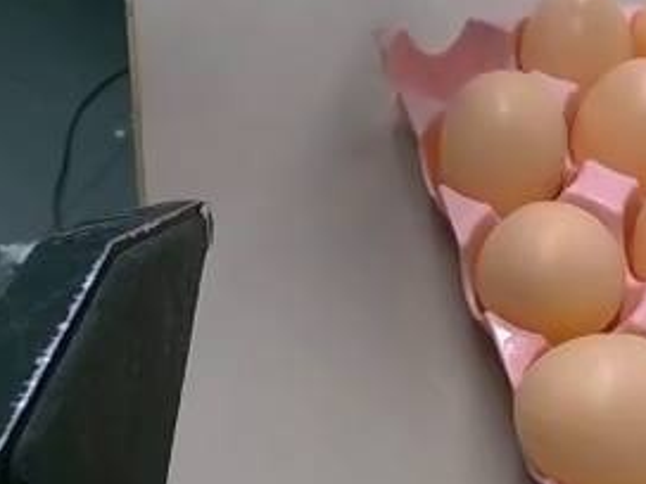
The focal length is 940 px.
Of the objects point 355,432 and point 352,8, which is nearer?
point 355,432

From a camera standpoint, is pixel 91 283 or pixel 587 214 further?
pixel 587 214

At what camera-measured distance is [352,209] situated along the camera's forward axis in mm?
312

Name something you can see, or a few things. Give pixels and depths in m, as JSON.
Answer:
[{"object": "pale pink egg carton", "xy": [426, 77], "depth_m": 0.318}]

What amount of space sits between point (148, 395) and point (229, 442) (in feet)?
0.581

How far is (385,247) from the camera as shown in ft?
0.993

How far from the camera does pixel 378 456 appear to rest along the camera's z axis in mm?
255

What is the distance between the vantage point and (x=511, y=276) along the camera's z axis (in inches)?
9.54

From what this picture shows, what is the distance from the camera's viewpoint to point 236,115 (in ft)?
1.103

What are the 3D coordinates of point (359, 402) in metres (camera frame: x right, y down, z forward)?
(0.011, 0.044, 0.265)

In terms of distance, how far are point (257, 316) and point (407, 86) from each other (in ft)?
0.310

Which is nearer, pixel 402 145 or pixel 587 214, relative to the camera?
pixel 587 214

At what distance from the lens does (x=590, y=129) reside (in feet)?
0.952

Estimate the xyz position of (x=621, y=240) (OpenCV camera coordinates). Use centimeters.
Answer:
(8.8, 0.0, 27.0)

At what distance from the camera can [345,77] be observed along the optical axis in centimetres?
35.4

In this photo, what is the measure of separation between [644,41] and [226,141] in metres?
0.153

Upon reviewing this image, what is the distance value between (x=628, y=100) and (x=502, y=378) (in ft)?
0.315

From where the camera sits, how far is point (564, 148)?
28.4cm
